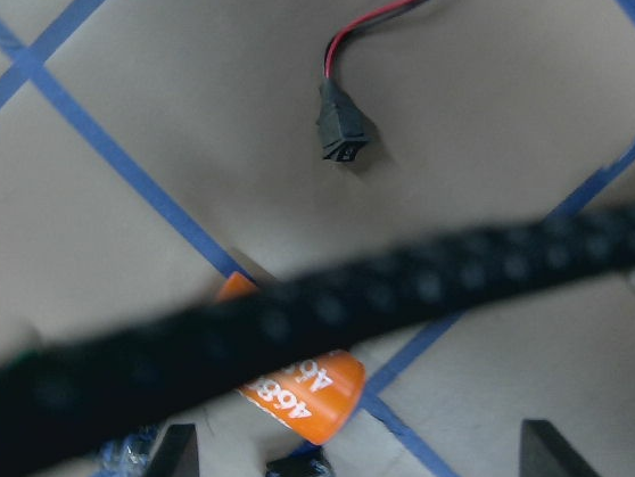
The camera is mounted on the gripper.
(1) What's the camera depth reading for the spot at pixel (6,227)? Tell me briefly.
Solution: Somewhere near 11 in.
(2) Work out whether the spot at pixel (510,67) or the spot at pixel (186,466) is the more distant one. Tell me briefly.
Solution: The spot at pixel (510,67) is further away.
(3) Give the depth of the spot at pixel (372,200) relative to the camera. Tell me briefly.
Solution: About 11 in from the camera.
